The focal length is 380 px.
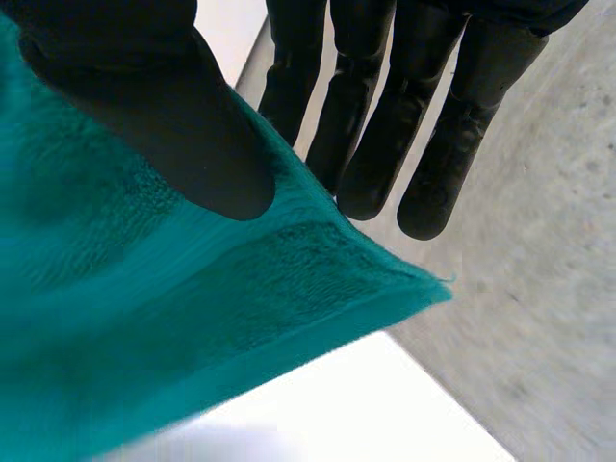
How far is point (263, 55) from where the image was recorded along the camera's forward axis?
2.729 feet

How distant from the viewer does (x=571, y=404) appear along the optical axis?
0.455m

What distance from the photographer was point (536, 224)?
488 mm

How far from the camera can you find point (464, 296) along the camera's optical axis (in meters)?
0.541

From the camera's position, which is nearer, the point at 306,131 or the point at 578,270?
the point at 578,270

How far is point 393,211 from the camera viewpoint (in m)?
0.617

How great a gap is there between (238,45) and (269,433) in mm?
752

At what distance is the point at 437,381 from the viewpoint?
556 millimetres

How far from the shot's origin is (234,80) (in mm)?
853

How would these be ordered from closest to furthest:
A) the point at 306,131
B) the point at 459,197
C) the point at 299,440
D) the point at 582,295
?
the point at 299,440, the point at 582,295, the point at 459,197, the point at 306,131

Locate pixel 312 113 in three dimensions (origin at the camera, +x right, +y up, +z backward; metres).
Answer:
(0.015, 0.223, -0.737)

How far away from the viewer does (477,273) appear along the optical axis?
53.0 cm

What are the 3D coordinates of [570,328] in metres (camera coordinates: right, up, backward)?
(0.325, -0.123, -0.459)

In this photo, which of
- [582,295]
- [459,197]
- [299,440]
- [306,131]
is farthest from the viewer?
[306,131]

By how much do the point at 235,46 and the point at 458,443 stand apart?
812 millimetres

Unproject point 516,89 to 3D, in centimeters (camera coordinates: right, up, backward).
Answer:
(28.8, 18.7, -51.1)

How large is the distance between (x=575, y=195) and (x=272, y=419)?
1.439 ft

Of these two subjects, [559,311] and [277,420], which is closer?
[277,420]

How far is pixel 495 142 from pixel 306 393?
0.414 m

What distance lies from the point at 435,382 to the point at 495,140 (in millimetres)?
358

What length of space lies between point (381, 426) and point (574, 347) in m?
0.256

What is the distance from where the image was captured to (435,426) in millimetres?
467

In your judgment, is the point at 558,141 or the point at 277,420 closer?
the point at 277,420
